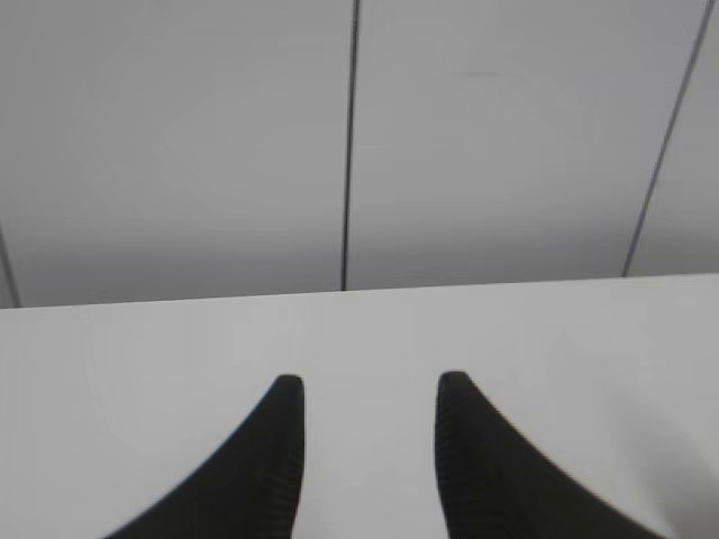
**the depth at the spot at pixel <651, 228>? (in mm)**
684

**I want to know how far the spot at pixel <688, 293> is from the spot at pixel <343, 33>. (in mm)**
433

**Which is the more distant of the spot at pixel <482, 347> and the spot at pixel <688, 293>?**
spot at pixel <688, 293>

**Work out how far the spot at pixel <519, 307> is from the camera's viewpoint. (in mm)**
541

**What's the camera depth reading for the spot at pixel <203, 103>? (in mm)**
535

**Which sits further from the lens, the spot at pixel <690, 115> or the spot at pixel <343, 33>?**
spot at pixel <690, 115>

